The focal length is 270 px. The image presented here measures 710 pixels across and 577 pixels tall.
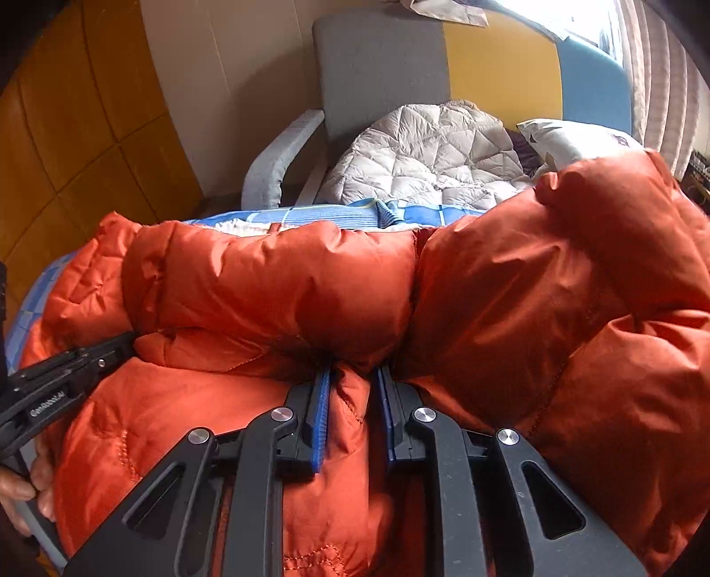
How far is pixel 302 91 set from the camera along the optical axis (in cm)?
89.5

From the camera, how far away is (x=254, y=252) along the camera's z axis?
115mm

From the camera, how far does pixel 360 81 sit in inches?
24.09

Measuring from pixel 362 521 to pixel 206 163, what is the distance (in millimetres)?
1625

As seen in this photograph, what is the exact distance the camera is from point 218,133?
3.537 ft

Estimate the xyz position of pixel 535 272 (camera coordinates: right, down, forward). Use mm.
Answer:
(68, -9, 88)

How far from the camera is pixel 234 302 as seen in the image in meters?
0.116

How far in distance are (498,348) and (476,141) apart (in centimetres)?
63.1

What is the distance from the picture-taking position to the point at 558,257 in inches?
3.37

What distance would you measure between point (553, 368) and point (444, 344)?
4.5cm

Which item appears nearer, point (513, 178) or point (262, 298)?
point (262, 298)

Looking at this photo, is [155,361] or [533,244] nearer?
[533,244]

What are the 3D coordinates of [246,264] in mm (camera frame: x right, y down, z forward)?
(-47, -14, 113)

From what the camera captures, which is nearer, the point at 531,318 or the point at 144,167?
the point at 531,318

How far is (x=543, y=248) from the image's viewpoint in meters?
0.088

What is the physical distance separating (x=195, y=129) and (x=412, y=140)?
1.200m

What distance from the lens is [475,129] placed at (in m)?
0.520

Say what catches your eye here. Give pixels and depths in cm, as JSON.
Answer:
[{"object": "pale grey quilted coat", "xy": [425, 150], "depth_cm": 54.0}, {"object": "grey armchair", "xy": [377, 61], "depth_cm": 56.4}]
